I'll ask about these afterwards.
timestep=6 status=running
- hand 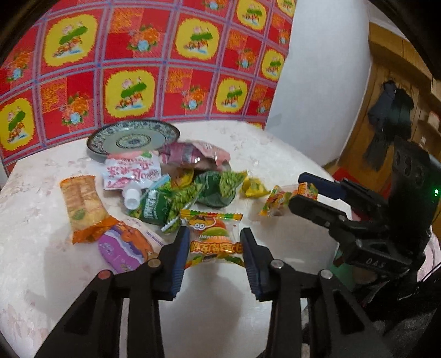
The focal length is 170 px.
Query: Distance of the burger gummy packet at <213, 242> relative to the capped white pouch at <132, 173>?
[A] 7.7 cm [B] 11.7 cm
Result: B
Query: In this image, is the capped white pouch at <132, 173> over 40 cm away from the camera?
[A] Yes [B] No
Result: B
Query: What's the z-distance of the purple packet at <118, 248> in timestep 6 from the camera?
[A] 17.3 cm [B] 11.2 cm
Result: B
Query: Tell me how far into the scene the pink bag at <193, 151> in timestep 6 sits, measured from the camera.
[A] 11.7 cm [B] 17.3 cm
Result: B
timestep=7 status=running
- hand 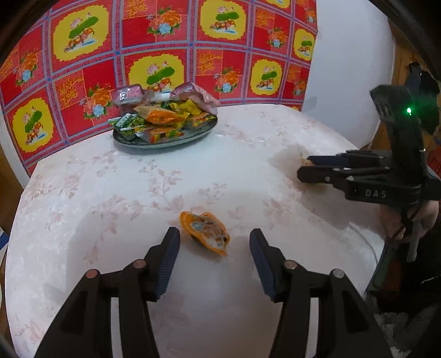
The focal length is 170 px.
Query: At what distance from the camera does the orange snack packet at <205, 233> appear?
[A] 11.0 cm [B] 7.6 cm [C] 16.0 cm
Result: A
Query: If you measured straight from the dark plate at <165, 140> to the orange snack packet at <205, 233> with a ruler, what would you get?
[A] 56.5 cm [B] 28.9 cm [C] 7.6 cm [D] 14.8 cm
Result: D
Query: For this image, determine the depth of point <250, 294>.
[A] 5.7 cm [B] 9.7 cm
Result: B
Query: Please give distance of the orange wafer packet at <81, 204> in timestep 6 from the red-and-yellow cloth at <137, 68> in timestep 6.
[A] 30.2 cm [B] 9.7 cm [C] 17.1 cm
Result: A
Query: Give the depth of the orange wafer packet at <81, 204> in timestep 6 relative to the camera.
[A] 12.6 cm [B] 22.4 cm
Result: A
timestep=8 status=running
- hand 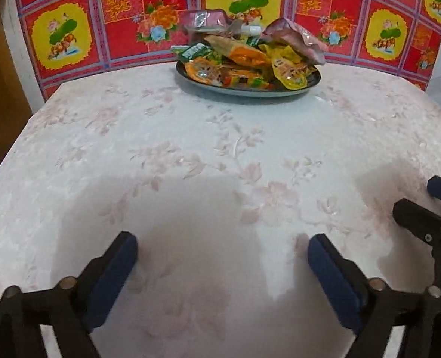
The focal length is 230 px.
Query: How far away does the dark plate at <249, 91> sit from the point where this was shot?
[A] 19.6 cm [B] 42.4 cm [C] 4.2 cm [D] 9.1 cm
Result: A
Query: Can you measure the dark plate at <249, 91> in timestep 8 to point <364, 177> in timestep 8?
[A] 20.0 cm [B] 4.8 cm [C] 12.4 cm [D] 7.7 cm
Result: C
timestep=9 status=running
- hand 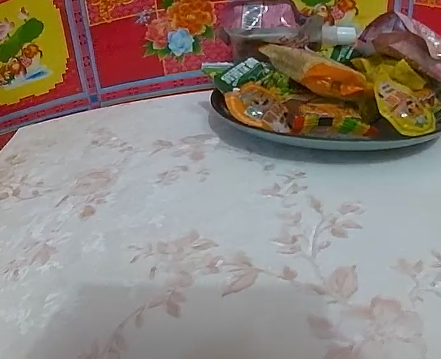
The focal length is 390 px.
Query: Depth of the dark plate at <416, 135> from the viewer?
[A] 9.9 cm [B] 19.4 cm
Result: B
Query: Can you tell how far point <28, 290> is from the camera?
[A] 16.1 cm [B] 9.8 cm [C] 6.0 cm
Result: A
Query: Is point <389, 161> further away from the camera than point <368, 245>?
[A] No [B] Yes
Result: B
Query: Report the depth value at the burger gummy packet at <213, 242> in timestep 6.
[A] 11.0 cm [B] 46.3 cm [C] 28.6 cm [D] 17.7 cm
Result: A
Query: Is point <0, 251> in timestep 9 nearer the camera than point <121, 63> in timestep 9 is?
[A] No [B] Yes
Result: B
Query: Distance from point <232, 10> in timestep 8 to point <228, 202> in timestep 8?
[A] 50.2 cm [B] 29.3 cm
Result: B
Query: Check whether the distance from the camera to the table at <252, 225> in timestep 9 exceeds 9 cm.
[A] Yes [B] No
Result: A
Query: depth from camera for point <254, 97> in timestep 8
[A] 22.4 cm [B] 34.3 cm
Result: A
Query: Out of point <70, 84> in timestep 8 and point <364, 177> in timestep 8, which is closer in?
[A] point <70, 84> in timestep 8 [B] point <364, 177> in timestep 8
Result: B
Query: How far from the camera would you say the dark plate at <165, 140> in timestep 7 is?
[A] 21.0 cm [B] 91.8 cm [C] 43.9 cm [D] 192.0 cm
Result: A
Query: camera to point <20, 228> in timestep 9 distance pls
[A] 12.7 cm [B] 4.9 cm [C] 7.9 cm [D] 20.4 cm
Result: D
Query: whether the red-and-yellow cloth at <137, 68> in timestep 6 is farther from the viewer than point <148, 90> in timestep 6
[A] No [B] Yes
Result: A
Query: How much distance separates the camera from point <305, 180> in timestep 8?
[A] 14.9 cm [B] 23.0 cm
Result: A
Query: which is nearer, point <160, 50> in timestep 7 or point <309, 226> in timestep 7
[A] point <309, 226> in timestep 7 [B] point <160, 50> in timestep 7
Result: A
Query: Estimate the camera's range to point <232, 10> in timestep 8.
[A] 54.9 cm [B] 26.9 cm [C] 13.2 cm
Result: B
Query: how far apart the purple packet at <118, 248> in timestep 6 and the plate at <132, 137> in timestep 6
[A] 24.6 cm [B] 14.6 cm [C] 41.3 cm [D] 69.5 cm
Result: A
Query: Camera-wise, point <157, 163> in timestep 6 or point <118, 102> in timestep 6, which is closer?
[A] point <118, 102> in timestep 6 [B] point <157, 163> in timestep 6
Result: B
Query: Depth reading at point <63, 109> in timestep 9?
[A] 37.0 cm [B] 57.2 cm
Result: A
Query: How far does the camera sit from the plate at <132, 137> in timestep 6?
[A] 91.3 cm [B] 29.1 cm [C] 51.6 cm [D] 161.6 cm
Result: B
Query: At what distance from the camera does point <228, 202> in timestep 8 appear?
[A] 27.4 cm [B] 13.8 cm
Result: B
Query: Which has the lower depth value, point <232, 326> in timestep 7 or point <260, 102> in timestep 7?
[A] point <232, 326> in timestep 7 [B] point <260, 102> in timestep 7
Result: A
